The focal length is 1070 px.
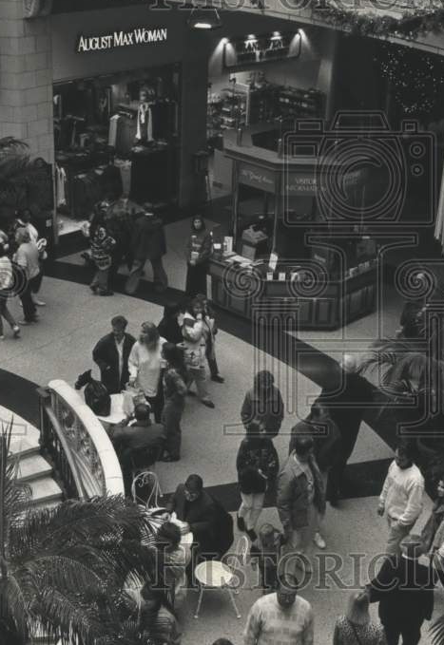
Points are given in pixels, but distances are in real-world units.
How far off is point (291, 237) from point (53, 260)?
4.22 metres

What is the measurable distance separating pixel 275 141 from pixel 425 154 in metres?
5.20

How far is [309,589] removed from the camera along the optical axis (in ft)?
33.3

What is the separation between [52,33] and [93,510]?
541 inches

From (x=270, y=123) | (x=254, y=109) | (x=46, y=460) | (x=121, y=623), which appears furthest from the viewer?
(x=254, y=109)

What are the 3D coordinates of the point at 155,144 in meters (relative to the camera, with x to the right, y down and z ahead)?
(-1.34, -3.57, 21.40)

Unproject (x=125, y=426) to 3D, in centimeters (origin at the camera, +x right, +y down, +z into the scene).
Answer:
(-99, 107, 1107)

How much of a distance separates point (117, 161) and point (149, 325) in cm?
970

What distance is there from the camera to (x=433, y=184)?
20800 mm

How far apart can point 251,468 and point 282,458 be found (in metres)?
2.16

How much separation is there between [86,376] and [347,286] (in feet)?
17.7

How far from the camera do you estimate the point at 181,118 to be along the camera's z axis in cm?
2134

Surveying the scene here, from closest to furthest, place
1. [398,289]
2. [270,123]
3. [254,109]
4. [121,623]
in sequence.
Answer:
1. [121,623]
2. [398,289]
3. [270,123]
4. [254,109]

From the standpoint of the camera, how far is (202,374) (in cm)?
1343

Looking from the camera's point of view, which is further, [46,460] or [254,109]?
[254,109]

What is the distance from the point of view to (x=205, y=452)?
12.6 metres

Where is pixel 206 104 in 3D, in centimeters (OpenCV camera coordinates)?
(-31, -448, 2190)

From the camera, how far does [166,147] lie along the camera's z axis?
839 inches

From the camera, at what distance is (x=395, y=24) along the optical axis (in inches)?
509

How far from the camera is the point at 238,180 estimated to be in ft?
59.2

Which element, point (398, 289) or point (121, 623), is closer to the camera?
point (121, 623)

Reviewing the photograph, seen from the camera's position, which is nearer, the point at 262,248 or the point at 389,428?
the point at 389,428

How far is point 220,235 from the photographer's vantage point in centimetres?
1988
